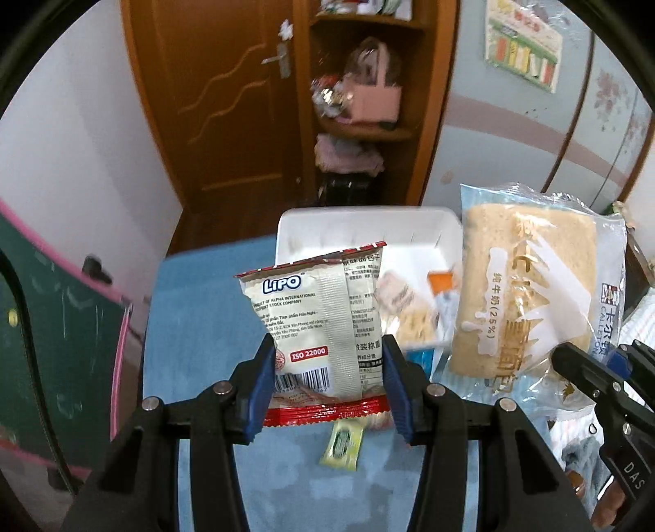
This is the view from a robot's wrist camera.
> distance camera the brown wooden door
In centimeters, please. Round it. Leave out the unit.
101
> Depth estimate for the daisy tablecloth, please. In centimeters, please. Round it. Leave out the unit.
No daisy tablecloth visible
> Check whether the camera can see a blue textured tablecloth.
Yes
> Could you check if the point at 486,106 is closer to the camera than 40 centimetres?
No
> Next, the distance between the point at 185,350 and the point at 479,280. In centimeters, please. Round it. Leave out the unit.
42
